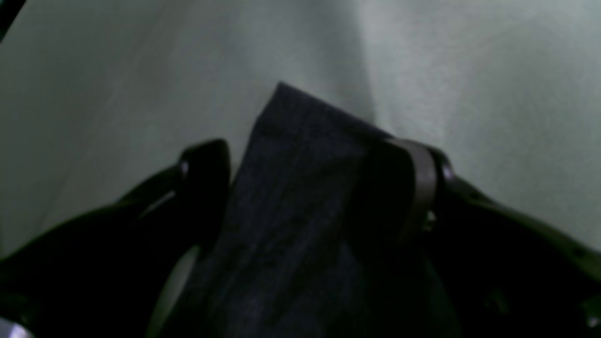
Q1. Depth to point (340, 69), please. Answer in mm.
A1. 129 mm

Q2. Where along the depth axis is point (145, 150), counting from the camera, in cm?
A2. 13 cm

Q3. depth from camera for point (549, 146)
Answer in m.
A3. 0.12 m

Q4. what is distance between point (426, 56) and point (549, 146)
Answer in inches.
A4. 3 in

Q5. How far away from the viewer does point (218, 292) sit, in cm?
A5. 10 cm

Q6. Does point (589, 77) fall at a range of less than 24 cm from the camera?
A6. Yes

